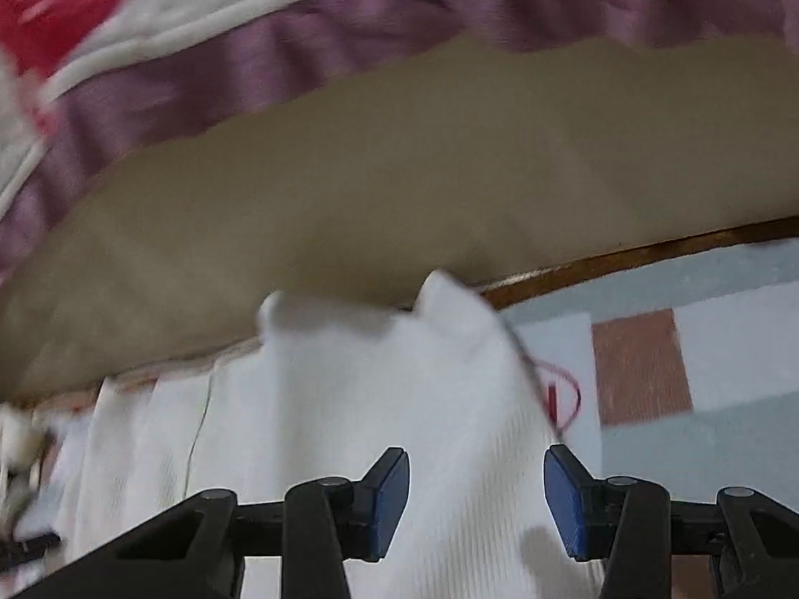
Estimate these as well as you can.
In terms of width, is the brown strip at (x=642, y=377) smaller than 2 cm?
A) No B) Yes
=> A
in the frame, does the brown strip sit left or right of the purple ruffle?
A) left B) right
=> B
Given the brown strip, is the purple ruffle down or up from it in the picture?
A) up B) down
=> A
